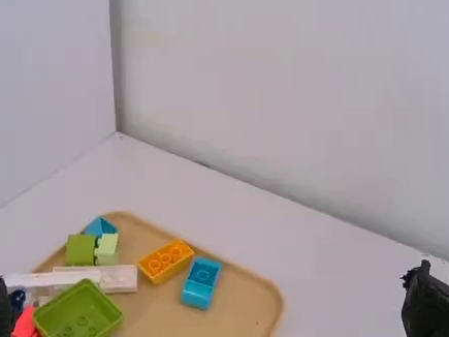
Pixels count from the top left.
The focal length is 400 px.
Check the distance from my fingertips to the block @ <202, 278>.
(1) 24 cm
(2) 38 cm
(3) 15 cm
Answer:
2
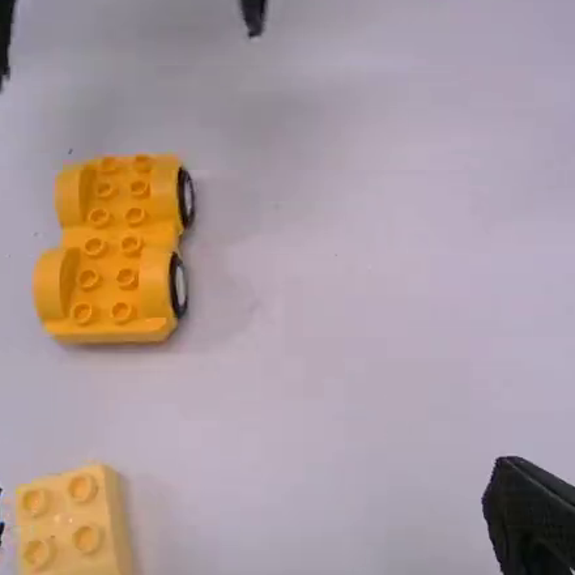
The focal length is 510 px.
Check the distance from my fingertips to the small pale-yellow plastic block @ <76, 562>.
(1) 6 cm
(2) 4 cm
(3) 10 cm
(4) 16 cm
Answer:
3
